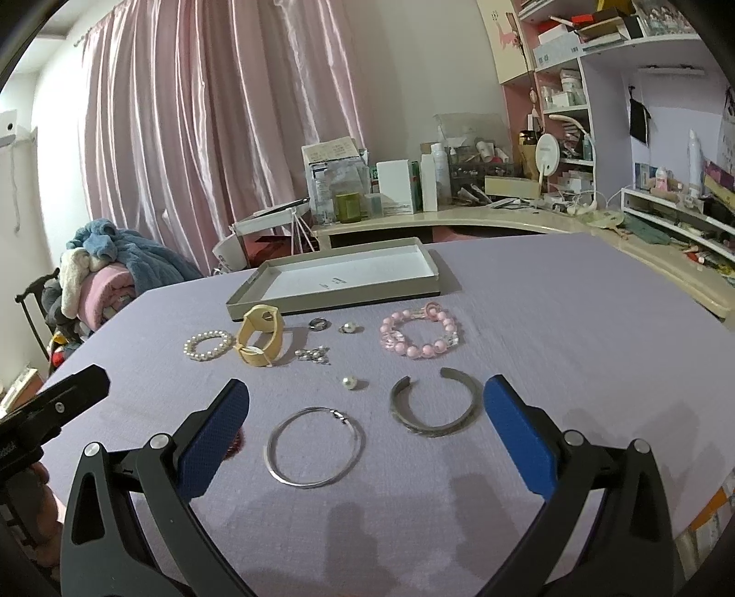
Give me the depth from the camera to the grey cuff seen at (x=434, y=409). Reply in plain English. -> The grey cuff seen at (x=434, y=409) is at a depth of 197 millimetres.
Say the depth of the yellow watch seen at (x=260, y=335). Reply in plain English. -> The camera is separated from the yellow watch seen at (x=260, y=335) by 333 millimetres.
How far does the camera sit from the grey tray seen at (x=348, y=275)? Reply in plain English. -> The distance between the lens and the grey tray seen at (x=348, y=275) is 456 millimetres.
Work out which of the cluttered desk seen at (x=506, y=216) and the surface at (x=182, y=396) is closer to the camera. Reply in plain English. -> Looking at the cluttered desk seen at (x=506, y=216) and the surface at (x=182, y=396), what sits nearer the lens is the surface at (x=182, y=396).
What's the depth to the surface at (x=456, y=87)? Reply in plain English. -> Relative to the camera, the surface at (x=456, y=87) sits at a depth of 972 millimetres.
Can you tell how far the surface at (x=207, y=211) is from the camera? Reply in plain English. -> The range from the camera to the surface at (x=207, y=211) is 1120 millimetres.
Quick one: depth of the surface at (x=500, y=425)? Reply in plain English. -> The photo places the surface at (x=500, y=425) at a depth of 89 millimetres.
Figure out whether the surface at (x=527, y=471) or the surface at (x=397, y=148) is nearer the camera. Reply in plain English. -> Of the two, the surface at (x=397, y=148) and the surface at (x=527, y=471), the one nearest the camera is the surface at (x=527, y=471).
